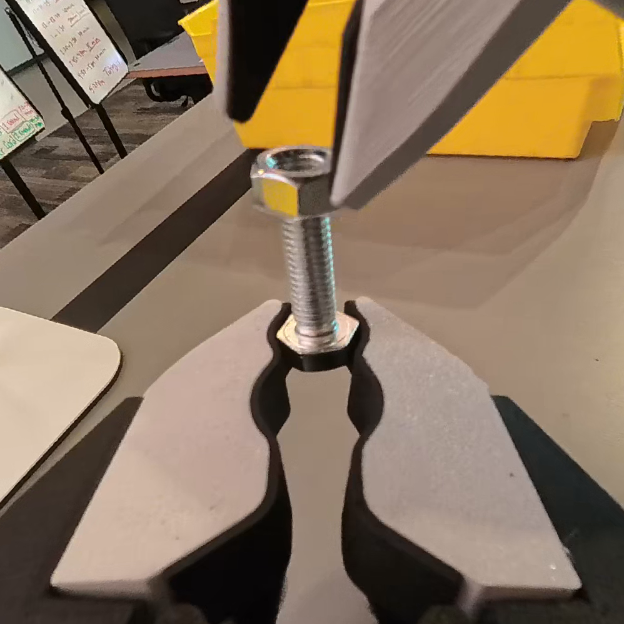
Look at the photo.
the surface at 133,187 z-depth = 18.1 in
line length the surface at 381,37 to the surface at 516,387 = 7.0 in
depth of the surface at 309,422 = 8.7 in
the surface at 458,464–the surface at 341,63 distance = 2.4 in
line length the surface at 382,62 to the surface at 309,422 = 6.9 in
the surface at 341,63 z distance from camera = 2.8 in
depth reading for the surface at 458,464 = 3.0 in
